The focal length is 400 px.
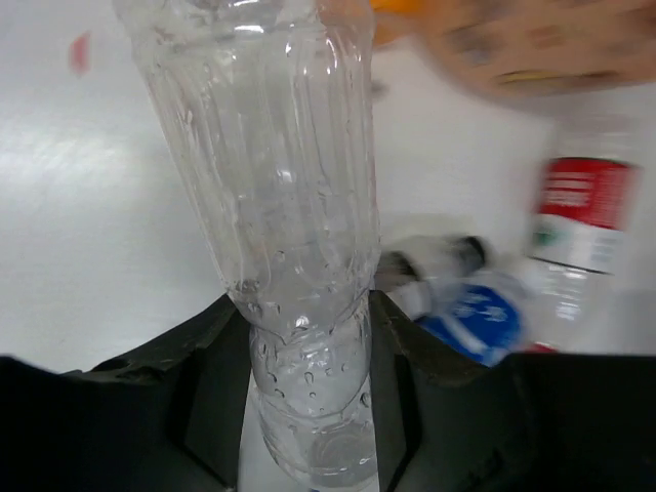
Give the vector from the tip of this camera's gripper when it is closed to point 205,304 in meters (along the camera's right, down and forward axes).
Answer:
(-0.077, 0.021, 0.123)

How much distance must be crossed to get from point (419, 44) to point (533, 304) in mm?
243

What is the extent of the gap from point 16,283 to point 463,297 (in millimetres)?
291

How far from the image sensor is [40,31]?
0.212 m

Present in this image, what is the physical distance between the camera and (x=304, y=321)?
0.137 meters

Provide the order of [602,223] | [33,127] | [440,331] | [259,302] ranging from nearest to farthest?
[259,302] → [33,127] → [440,331] → [602,223]

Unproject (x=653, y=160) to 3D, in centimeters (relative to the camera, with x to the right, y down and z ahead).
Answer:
(32.1, -8.8, 39.3)

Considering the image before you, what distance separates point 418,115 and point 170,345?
0.263m

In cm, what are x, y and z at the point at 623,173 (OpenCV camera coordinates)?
(23.7, -6.1, 31.9)

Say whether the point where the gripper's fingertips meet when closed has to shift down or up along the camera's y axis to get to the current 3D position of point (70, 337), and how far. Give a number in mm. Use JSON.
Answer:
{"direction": "down", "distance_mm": 38}

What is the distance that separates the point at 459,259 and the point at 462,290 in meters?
0.025

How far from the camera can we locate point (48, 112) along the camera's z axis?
0.221m

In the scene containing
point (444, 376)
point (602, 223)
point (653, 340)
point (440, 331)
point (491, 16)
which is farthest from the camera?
point (653, 340)

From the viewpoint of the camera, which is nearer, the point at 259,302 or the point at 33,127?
the point at 259,302

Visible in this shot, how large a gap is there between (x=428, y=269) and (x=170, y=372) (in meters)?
0.225

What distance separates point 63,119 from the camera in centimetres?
22.4

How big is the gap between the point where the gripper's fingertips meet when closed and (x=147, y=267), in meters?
0.152

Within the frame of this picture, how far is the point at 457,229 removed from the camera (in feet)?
1.083

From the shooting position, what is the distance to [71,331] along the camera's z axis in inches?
9.74

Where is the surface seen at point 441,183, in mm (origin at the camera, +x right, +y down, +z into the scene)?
(89, -52, 316)

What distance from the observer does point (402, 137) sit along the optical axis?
0.297 meters

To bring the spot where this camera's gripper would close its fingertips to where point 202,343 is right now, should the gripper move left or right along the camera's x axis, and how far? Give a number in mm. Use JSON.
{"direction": "left", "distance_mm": 22}

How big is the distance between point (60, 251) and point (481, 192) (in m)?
0.304

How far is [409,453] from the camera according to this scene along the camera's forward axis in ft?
0.238

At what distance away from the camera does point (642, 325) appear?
0.442m

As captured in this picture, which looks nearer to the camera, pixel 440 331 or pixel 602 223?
pixel 440 331

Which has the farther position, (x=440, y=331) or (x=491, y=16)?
(x=440, y=331)
